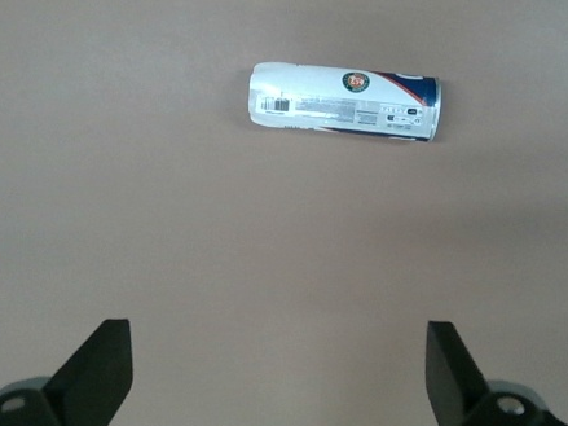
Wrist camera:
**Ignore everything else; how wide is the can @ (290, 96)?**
Approximately 0.069 metres

